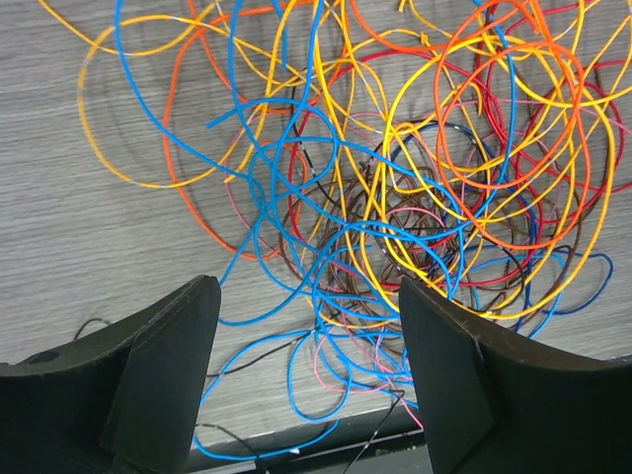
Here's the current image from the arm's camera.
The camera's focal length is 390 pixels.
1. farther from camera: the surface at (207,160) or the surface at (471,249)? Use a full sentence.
When the surface at (207,160) and the surface at (471,249) are compared by camera distance, the farther is the surface at (471,249).
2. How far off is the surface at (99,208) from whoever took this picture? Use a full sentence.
Seen from the camera, the surface at (99,208) lies at a depth of 20.2 centimeters.
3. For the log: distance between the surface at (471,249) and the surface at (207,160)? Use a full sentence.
In the real scene, the surface at (471,249) and the surface at (207,160) are separated by 16.3 centimeters, point to point.
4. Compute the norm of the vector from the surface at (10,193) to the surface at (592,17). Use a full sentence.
The surface at (10,193) and the surface at (592,17) are 32.0 centimeters apart.
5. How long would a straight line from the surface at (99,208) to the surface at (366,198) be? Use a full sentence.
The distance from the surface at (99,208) to the surface at (366,198) is 14.3 centimeters.
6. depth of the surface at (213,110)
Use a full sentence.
The distance from the camera to the surface at (213,110) is 19.5 centimeters.
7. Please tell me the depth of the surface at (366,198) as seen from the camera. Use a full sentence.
From where the picture was taken, the surface at (366,198) is about 21.5 centimeters away.
